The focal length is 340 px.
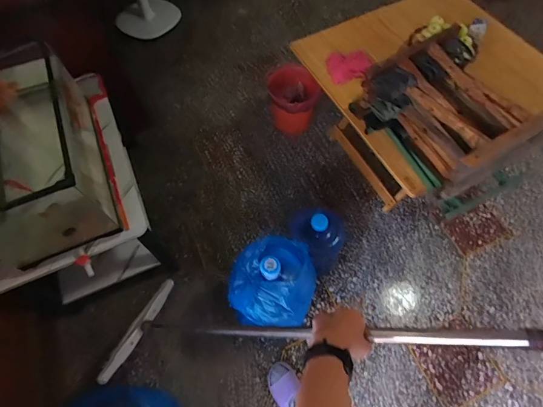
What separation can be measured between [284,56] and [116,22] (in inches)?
43.31

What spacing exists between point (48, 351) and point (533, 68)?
2047mm

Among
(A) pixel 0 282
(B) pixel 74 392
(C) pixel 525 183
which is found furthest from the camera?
(C) pixel 525 183

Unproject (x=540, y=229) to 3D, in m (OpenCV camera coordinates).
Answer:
(1.252, 0.123, 1.589)

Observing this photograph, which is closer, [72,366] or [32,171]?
[72,366]

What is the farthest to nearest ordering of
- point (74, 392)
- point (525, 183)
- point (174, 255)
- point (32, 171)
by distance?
point (32, 171) → point (525, 183) → point (174, 255) → point (74, 392)

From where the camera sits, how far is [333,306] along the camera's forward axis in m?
1.427

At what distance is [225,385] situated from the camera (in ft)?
4.204

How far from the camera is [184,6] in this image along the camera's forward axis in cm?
240.4

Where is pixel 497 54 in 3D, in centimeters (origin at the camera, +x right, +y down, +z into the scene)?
(88.1, -58.1, 132.7)

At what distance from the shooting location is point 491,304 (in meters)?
1.416

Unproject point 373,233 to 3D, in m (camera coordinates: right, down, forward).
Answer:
(0.473, 0.140, 1.590)

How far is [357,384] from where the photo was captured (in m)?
1.285

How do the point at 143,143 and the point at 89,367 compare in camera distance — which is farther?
the point at 143,143

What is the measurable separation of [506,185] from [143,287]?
141.8cm

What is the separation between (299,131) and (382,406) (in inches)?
51.16

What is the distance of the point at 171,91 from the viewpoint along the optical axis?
207.3cm

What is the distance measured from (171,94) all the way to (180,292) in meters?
1.248

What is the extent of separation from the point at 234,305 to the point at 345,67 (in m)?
0.952

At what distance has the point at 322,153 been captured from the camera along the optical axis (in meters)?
1.817

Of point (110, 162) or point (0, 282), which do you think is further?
point (110, 162)

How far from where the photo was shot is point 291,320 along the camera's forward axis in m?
1.038

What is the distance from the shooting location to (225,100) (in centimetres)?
202.2
